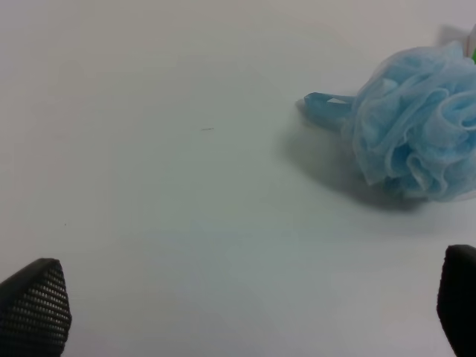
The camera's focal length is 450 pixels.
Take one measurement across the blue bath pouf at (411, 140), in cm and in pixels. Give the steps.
Physical span ≈ 12.5 cm
Opposite edges: (385, 60), (432, 200)
Apparent span = sqrt((432 - 385)^2 + (200 - 60)^2) = 148 px
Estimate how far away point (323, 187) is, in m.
0.42
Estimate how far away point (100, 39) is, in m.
0.52
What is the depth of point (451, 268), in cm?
11.4
